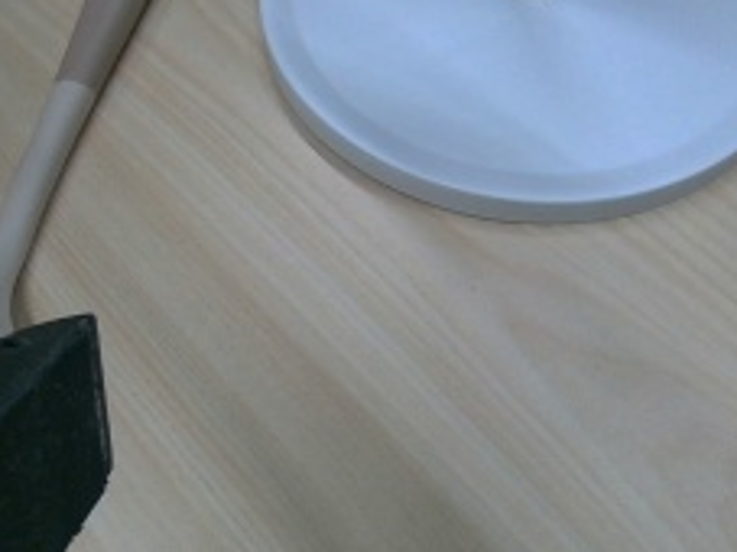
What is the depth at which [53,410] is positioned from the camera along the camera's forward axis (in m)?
0.077

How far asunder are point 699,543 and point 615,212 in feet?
0.346

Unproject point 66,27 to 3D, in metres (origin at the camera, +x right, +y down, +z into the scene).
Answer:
(-0.122, -0.100, 0.287)

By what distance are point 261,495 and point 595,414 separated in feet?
0.331

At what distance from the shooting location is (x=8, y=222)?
239 mm

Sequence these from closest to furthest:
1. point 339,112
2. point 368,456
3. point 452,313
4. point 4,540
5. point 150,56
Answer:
point 4,540, point 368,456, point 452,313, point 339,112, point 150,56

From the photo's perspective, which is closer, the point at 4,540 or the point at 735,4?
the point at 4,540

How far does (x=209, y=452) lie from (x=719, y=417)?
151 mm

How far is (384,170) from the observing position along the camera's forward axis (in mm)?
241

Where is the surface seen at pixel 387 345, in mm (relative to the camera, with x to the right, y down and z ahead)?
(6, 22, 220)

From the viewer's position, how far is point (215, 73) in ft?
0.897

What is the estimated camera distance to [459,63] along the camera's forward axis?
0.260m

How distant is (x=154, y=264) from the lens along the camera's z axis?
235 millimetres

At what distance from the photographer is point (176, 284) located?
9.12 inches

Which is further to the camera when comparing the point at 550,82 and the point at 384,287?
the point at 550,82

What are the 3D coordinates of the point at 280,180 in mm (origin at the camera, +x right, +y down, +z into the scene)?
(-31, -33, 249)

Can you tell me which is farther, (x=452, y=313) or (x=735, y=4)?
(x=735, y=4)

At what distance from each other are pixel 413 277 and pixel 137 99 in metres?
0.128

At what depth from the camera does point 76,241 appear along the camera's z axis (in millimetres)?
240

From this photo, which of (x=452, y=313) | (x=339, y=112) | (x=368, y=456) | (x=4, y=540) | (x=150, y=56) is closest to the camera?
(x=4, y=540)

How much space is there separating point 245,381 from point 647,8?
203 mm

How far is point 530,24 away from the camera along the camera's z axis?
26.7 cm

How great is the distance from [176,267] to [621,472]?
0.500 ft
